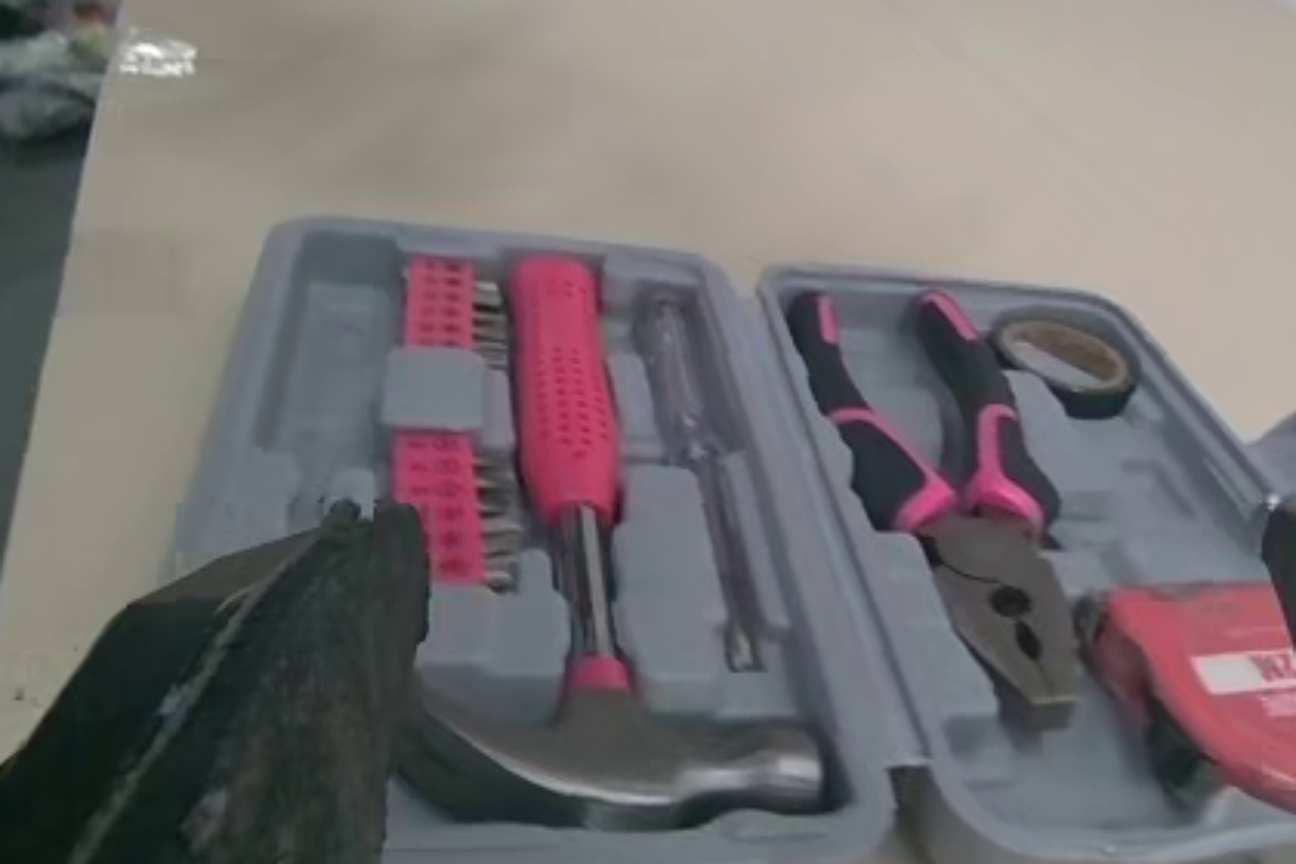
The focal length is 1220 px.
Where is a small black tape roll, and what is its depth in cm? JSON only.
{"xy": [1087, 371], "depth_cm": 35.7}
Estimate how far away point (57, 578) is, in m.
0.223
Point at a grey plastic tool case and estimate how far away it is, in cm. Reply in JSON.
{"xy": [1032, 819], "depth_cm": 21.6}
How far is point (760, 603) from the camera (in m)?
0.234
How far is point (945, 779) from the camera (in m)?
0.202
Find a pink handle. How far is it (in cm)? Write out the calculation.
Pixel: (566, 421)
Edges: (518, 391), (610, 386)
Size in pixels = sqrt((610 - 518)^2 + (391 - 386)^2) = 92 px
Physical size: about 2.1 cm
Depth = focal length * physical size / size in pixels = 1220 * 2.1 / 92 = 27.8 cm
